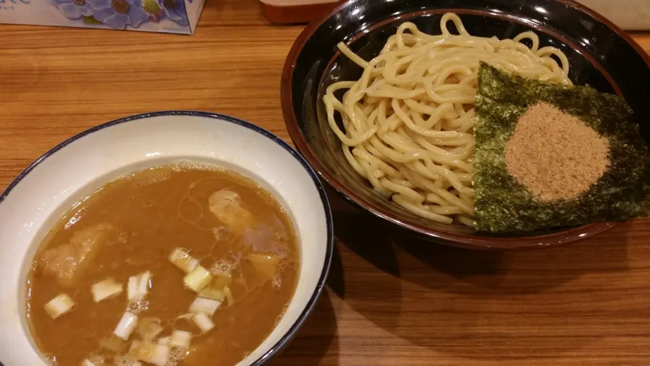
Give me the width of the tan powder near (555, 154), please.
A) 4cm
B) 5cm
B) 5cm
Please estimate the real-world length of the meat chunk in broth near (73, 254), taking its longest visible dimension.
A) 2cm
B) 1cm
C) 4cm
C) 4cm
